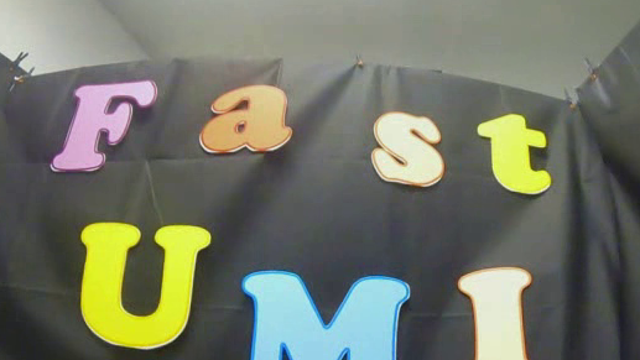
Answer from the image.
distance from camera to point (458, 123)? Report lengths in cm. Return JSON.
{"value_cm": 100.8}
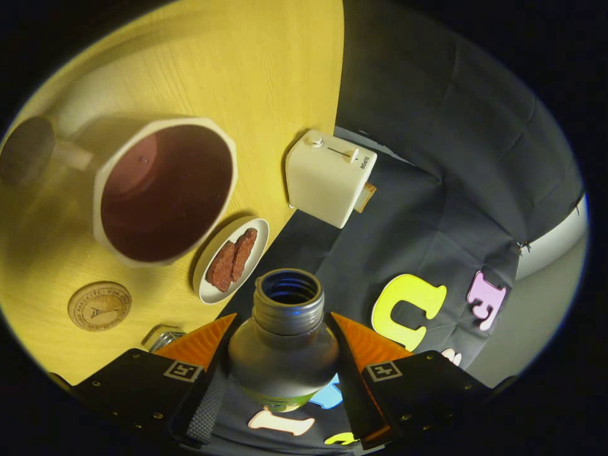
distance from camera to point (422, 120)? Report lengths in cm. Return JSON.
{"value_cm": 61.9}
